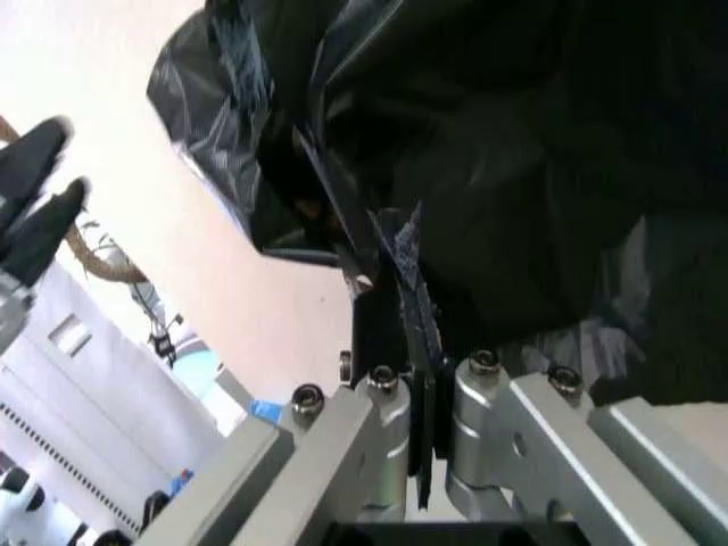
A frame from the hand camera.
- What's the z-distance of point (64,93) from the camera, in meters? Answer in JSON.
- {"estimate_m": 0.464}
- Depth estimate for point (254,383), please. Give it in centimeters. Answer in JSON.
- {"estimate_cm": 61.8}
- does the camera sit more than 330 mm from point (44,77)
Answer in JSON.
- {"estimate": true}
